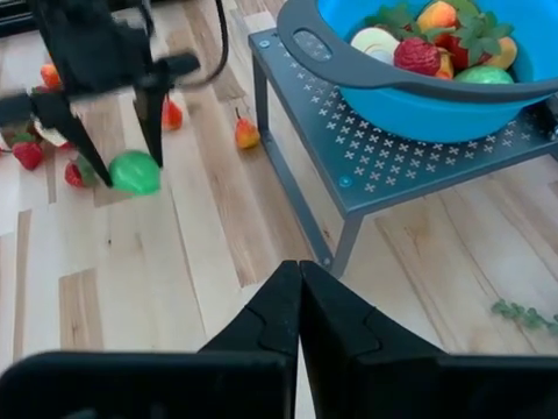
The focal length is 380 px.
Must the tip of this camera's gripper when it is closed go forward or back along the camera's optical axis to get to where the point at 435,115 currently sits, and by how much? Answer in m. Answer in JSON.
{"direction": "forward", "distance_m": 0.128}

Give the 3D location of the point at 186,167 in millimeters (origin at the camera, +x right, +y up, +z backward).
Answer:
(-112, 51, -453)

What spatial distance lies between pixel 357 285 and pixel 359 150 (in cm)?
14.7

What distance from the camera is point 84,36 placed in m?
0.270

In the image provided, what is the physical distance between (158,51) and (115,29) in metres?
0.330

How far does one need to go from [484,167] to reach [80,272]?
0.381m

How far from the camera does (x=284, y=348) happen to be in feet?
0.194

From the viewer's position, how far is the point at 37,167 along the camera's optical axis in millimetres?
457

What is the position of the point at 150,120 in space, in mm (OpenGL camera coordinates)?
(-118, 82, -342)

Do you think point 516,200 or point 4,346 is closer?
point 4,346

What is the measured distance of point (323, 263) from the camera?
38.0cm

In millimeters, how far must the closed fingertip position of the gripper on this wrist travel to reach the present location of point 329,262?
276

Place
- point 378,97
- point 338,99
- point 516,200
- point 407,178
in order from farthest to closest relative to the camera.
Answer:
point 516,200, point 338,99, point 407,178, point 378,97

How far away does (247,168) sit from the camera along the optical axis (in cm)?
45.0

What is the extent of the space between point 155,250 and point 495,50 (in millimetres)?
349

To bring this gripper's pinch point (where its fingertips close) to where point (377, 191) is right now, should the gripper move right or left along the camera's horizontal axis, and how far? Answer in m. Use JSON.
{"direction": "right", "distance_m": 0.062}

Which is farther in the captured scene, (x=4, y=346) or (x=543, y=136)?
(x=4, y=346)

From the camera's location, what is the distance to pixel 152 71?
32.5 centimetres

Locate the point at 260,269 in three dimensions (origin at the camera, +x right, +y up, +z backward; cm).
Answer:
(-1.9, -6.1, -38.1)

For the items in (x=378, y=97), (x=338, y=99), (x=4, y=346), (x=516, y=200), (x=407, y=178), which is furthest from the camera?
(x=516, y=200)

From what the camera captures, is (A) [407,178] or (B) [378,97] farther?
(A) [407,178]

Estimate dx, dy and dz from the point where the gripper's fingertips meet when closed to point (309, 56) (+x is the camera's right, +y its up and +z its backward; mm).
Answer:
(12, 108, -111)

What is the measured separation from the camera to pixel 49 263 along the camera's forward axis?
387 millimetres

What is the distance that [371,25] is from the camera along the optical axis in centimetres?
32.6

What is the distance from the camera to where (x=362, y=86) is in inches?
8.07

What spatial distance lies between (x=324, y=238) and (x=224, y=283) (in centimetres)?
11.3

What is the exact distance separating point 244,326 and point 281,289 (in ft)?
0.063
